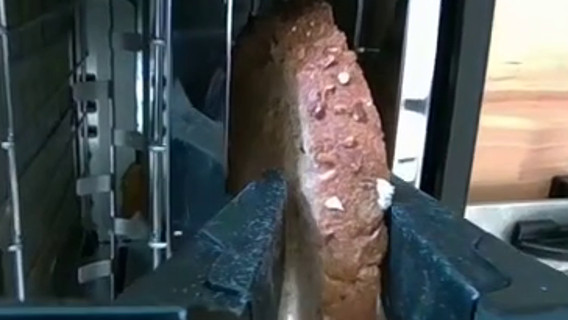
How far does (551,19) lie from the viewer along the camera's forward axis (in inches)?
12.18

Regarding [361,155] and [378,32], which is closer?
[361,155]

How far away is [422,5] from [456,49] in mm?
16

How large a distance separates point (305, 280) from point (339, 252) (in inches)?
0.40

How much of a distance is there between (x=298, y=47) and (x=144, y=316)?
0.072 metres

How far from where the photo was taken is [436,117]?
0.373 feet

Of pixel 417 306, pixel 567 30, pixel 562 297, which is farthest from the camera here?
pixel 567 30

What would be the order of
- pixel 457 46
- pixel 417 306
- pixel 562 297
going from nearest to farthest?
pixel 562 297 → pixel 417 306 → pixel 457 46

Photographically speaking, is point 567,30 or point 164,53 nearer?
point 164,53

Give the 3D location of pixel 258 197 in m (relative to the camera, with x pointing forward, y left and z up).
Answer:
(0.090, 0.004, -0.006)

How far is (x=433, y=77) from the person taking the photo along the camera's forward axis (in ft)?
0.355

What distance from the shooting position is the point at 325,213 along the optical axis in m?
0.087

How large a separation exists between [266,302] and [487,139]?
290 mm

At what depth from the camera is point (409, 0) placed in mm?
97

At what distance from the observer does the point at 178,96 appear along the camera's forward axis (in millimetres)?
101

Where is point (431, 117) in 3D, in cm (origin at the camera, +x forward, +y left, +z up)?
(11.3, -3.3, 1.0)

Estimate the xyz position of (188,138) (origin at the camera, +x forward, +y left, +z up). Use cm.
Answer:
(10.4, 2.0, 0.5)

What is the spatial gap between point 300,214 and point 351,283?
15 mm

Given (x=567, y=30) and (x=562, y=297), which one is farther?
(x=567, y=30)

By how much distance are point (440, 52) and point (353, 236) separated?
47mm

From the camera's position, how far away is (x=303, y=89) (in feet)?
0.305

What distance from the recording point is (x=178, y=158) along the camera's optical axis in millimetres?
106

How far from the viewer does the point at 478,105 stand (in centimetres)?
11.5
